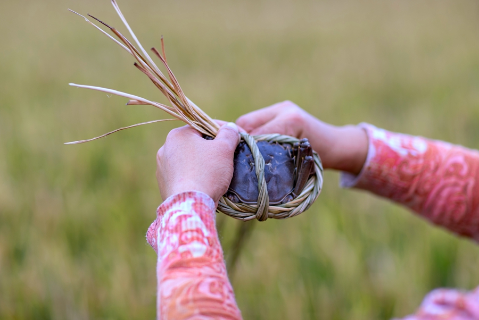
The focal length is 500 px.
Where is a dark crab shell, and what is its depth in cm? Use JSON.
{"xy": [272, 173], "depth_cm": 61.3}
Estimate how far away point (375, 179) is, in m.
0.801
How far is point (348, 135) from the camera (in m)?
0.799
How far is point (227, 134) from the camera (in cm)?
60.7
